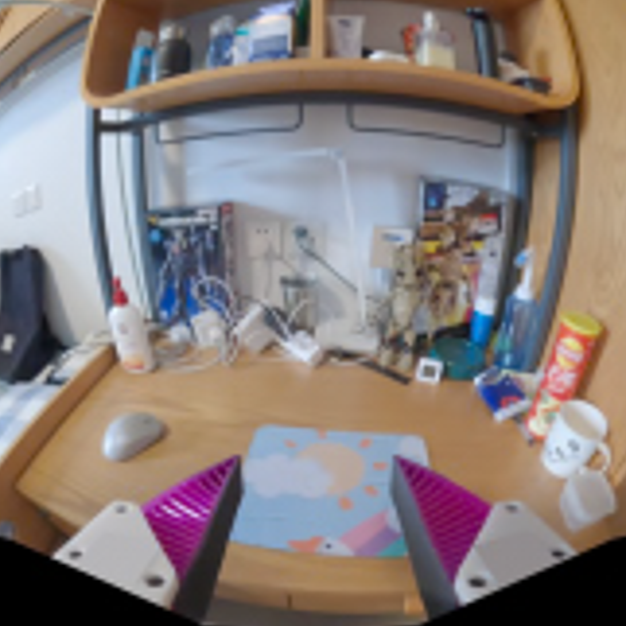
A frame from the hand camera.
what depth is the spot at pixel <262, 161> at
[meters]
About 0.698 meters.

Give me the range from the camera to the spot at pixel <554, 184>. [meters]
That's 0.507 meters.

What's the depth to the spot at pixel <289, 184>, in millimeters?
About 716 millimeters from the camera.

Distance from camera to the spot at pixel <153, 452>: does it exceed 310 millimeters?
yes

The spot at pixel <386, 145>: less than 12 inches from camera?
no

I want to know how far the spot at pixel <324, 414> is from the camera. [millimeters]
Close to 544 millimeters.

